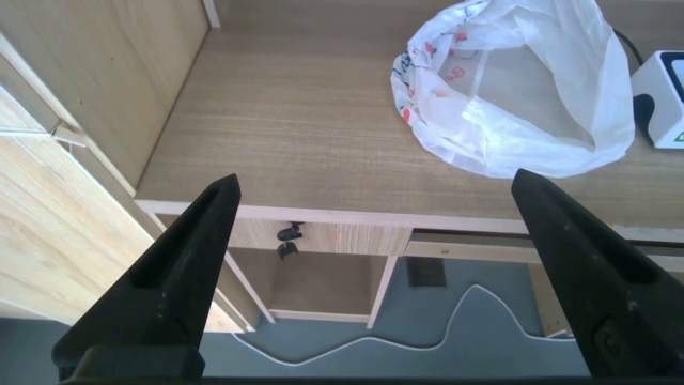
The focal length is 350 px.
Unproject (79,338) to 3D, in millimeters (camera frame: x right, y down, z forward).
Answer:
(-52, 26, 68)

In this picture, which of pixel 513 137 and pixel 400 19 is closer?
pixel 513 137

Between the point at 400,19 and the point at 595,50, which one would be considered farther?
the point at 400,19

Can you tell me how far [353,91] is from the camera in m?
0.484

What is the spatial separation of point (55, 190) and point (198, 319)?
37.4 centimetres

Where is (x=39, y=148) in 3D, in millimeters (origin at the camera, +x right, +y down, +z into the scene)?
(-267, -51, 303)

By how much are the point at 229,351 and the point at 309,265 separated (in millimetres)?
322

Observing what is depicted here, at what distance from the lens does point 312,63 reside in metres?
0.513

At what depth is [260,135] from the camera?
0.437 meters

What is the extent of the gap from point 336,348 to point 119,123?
809 mm

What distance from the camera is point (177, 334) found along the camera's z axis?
8.4cm

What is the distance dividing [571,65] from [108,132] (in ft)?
1.797

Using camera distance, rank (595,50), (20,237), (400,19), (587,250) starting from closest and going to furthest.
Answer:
(587,250) → (595,50) → (20,237) → (400,19)

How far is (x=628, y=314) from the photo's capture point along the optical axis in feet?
0.244

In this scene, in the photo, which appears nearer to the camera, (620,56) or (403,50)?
(620,56)

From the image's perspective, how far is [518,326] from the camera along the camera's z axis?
3.378 ft

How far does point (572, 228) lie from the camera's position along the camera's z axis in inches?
3.73

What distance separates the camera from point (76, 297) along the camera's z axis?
2.239 ft

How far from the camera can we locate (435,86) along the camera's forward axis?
41.4 cm

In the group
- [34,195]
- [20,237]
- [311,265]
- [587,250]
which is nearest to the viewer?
[587,250]

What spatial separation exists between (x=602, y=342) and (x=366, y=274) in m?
0.876

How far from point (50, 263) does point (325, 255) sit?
593 millimetres

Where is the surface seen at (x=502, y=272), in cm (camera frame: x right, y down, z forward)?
(49.7, 21.0, 111.2)
